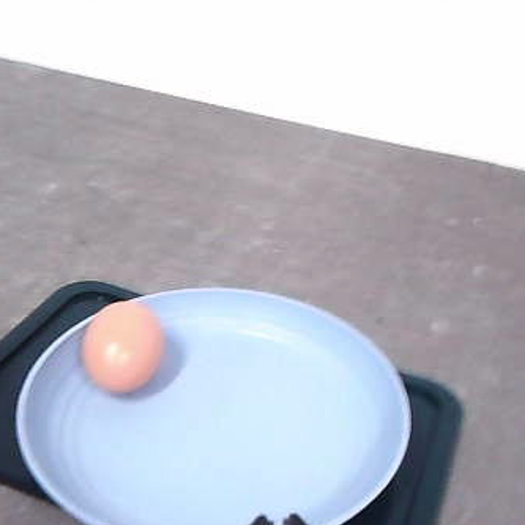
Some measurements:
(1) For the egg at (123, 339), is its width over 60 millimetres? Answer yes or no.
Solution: no
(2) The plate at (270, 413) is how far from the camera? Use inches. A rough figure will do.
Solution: around 16 inches
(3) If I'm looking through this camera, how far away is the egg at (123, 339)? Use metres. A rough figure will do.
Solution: around 0.38 metres
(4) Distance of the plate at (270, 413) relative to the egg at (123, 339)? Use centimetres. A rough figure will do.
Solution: around 9 centimetres
